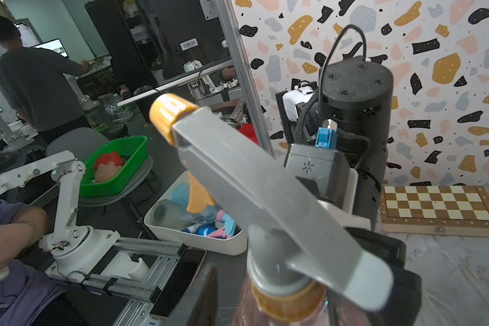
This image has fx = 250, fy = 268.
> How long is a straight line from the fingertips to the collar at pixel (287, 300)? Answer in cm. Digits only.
1.4
